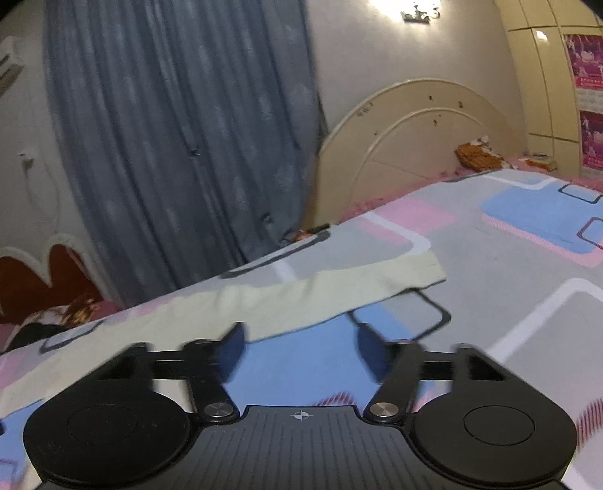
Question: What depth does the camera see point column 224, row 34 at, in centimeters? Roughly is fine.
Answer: 97 centimeters.

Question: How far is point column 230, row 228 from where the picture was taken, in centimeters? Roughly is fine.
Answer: 135 centimeters.

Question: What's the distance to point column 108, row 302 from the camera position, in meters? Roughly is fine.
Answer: 1.34 meters.

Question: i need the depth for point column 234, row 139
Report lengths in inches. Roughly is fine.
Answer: 47 inches.

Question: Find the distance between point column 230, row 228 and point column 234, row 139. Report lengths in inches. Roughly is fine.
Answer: 17 inches.

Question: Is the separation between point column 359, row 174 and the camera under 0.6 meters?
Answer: No.

